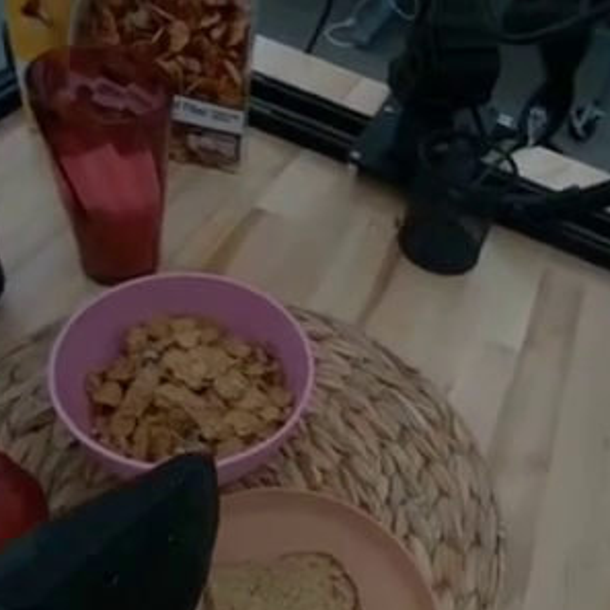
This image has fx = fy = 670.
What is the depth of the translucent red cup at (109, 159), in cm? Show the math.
Physical size ≈ 8.0 cm
Edge pixels: (54, 175), (166, 143)
Size in pixels = √((166 − 54)² + (175 − 143)²) = 116 px
Distance from the camera = focal length × physical size ÷ size in pixels = 670 × 8.0 ÷ 116 = 46.2 cm
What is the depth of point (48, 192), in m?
0.57
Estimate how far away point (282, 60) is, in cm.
78.6
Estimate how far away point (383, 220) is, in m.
0.66
